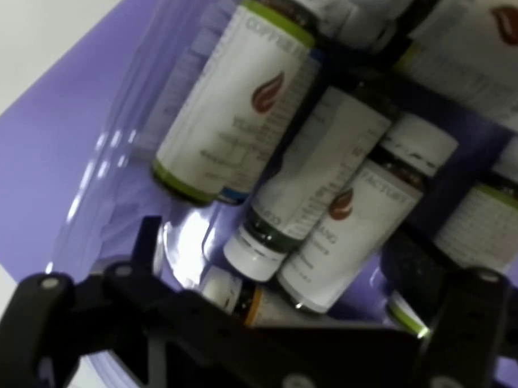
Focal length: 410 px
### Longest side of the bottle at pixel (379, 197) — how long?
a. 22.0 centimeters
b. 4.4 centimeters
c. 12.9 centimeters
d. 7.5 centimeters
d.

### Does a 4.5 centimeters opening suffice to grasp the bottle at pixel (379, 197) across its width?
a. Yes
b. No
a.

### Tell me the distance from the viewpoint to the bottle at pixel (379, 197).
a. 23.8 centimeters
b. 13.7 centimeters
b.

